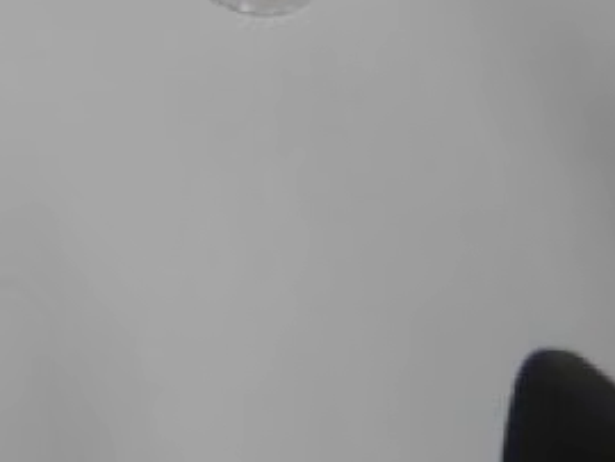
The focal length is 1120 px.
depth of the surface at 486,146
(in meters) about 0.478 m
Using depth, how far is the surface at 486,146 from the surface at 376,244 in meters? about 0.074 m
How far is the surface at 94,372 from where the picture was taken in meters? about 0.386 m
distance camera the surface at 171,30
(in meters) about 0.493 m
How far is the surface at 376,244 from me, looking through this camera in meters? about 0.438 m
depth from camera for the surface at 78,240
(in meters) about 0.417 m
